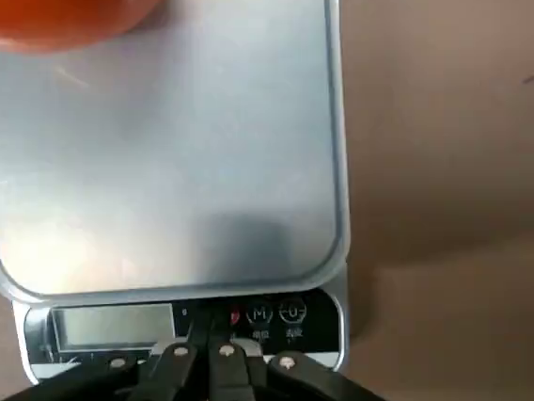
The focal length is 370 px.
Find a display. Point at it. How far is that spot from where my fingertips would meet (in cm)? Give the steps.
Where the fingertips would meet: at (215, 322), depth ≈ 15.6 cm
Display: at (118, 326), depth ≈ 16.2 cm
Ahead = object depth − fingertip depth = 16.2 − 15.6 = 0.6 cm
Right of the fingertips ≈ -4.3 cm
Down from the fingertips ≈ 0.4 cm
Distance = √(ahead² + right² + down²) = √(0.6² + (-4.3)² + 0.4²) = 4.4 cm
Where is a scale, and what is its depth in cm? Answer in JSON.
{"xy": [156, 168], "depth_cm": 13.6}
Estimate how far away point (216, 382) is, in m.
0.090
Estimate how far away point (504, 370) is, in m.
0.179
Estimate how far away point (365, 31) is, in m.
0.160
